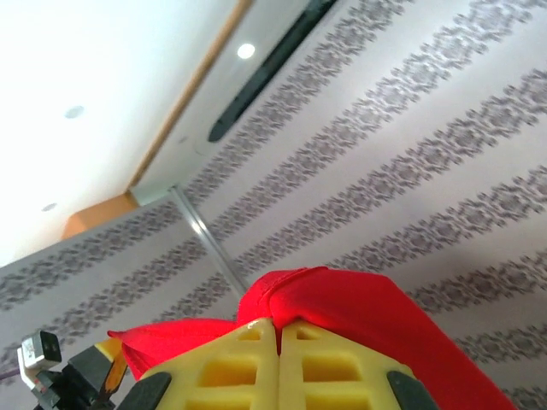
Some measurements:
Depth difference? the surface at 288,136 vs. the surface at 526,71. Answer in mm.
289 millimeters

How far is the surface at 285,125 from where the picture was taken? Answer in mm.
771 millimeters

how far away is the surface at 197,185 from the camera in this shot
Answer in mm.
1019 millimeters

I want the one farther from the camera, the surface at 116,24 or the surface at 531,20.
the surface at 116,24

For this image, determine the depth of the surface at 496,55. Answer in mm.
503 millimeters

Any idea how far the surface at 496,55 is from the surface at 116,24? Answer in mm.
1777 millimeters

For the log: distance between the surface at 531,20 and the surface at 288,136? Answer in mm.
461 millimeters

